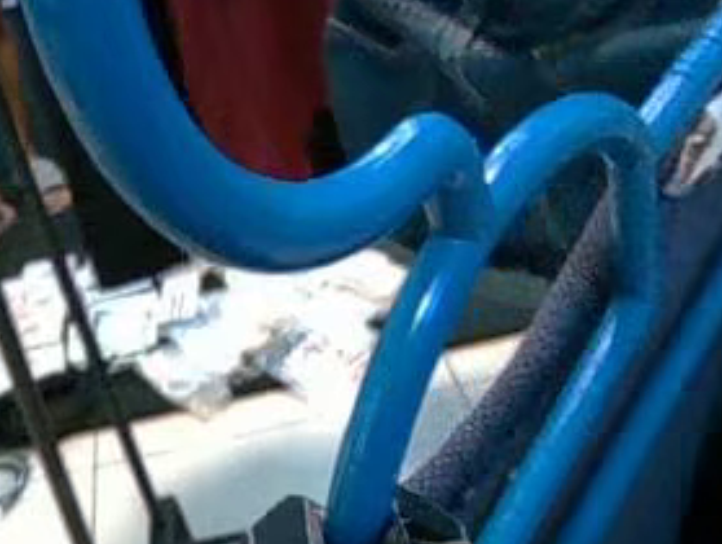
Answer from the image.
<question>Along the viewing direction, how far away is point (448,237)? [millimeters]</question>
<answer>About 101 mm</answer>
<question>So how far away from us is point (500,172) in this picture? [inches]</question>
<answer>About 4.3 in</answer>
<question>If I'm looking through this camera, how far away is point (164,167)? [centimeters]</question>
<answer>About 6.9 cm</answer>
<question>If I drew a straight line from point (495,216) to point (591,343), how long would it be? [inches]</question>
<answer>About 1.8 in</answer>
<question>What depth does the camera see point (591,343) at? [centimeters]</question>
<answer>About 14.3 cm</answer>
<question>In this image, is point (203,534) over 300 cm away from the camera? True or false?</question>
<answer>False</answer>
